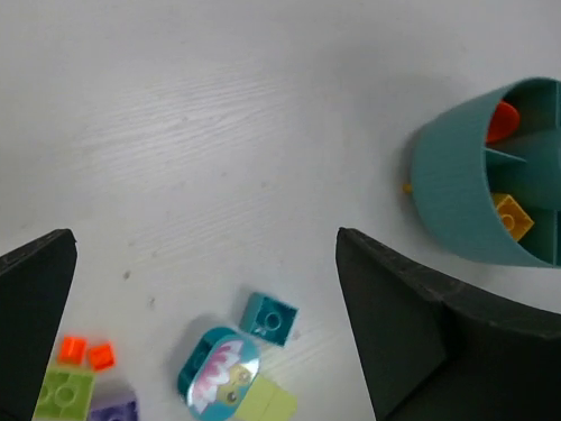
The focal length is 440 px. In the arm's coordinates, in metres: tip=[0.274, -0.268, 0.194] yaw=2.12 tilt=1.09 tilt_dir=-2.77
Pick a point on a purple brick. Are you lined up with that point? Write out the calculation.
Purple brick: pixel (112, 417)
Where the gripper would land if lowered straight down: (135, 253)
Gap right in the picture ≈ -0.014 m
Gap up in the picture ≈ -0.106 m
Picture right, in the arm's axes = (cos(yaw), sin(yaw)) = (cos(2.12), sin(2.12)) = (-0.522, 0.853)
Picture up, in the arm's axes = (-sin(yaw), cos(yaw)) = (-0.853, -0.522)
Move = gap right · picture right + gap up · picture up = -0.014 · (-0.522, 0.853) + (-0.106) · (-0.853, -0.522) = (0.098, 0.043) m
Target = tip + move = (0.274, -0.268) + (0.098, 0.043) = (0.372, -0.225) m
Distance to move = √(0.098² + 0.043²) = 0.107 m
Lined up (within 0.02 m)? 0.107 ≥ 0.02, so no
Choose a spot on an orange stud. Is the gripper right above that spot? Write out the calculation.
Orange stud: pixel (73, 349)
Where the gripper would land if lowered straight down: (135, 253)
Gap right in the picture ≈ -0.041 m
Gap up in the picture ≈ -0.065 m
Picture right, in the arm's axes = (cos(yaw), sin(yaw)) = (cos(2.12), sin(2.12)) = (-0.522, 0.853)
Picture up, in the arm's axes = (-sin(yaw), cos(yaw)) = (-0.853, -0.522)
Move = gap right · picture right + gap up · picture up = -0.041 · (-0.522, 0.853) + (-0.065) · (-0.853, -0.522) = (0.077, -0.001) m
Target = tip + move = (0.274, -0.268) + (0.077, -0.001) = (0.351, -0.269) m
Distance to move = √(0.077² + (-0.001)²) = 0.077 m
Lined up (within 0.02 m)? 0.077 ≥ 0.02, so no
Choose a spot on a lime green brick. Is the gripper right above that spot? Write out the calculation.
Lime green brick: pixel (65, 392)
Where the gripper would land if lowered straight down: (135, 253)
Gap right in the picture ≈ -0.044 m
Gap up in the picture ≈ -0.089 m
Picture right, in the arm's axes = (cos(yaw), sin(yaw)) = (cos(2.12), sin(2.12)) = (-0.522, 0.853)
Picture up, in the arm's axes = (-sin(yaw), cos(yaw)) = (-0.853, -0.522)
Move = gap right · picture right + gap up · picture up = -0.044 · (-0.522, 0.853) + (-0.089) · (-0.853, -0.522) = (0.099, 0.009) m
Target = tip + move = (0.274, -0.268) + (0.099, 0.009) = (0.373, -0.259) m
Distance to move = √(0.099² + 0.009²) = 0.099 m
Lined up (within 0.02 m)? 0.099 ≥ 0.02, so no
